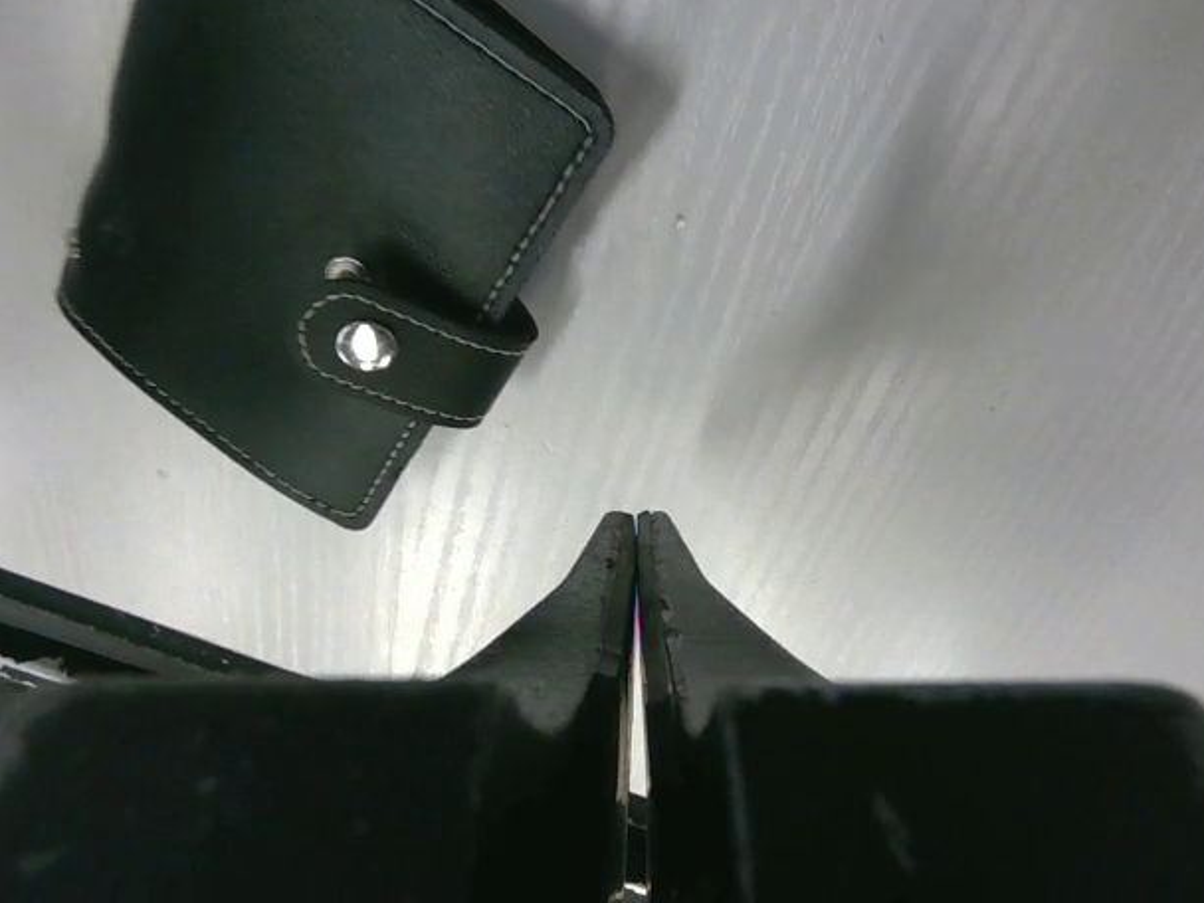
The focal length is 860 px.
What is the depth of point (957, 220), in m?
0.14
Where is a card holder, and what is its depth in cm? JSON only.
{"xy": [359, 139], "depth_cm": 14.1}
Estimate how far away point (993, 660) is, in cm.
19.0
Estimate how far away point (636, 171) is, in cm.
15.0
